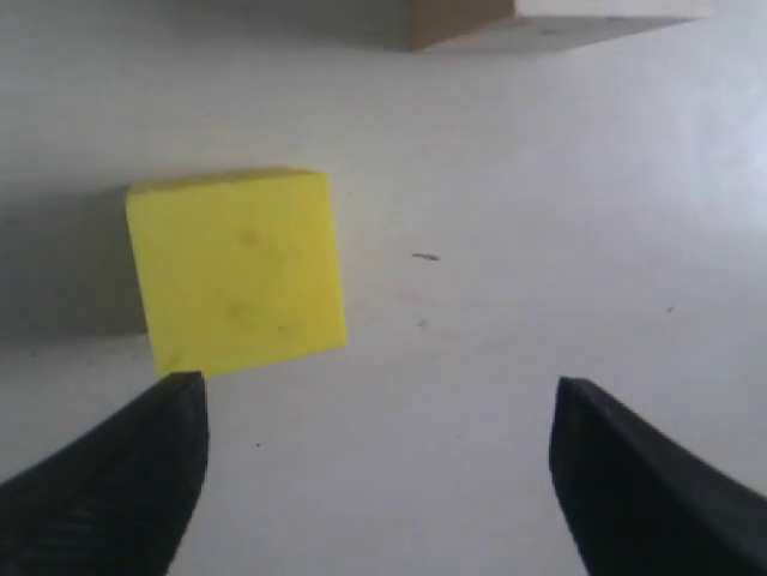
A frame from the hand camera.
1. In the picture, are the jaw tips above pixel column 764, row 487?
yes
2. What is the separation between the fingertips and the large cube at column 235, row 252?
8.2 centimetres
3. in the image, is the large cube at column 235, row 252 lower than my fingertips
no
